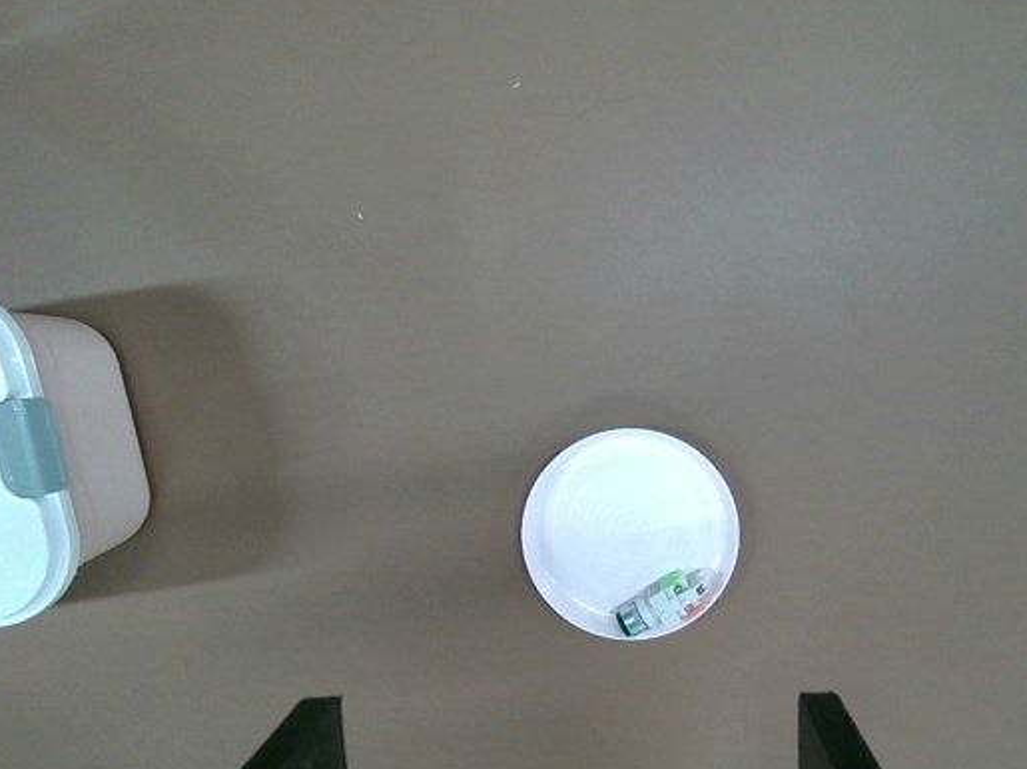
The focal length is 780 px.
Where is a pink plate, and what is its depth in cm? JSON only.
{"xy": [589, 505], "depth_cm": 66.3}
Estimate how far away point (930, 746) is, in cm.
69.3
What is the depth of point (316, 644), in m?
0.69
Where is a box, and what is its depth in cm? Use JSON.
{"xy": [20, 485], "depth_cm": 50.7}
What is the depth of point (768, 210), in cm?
63.9
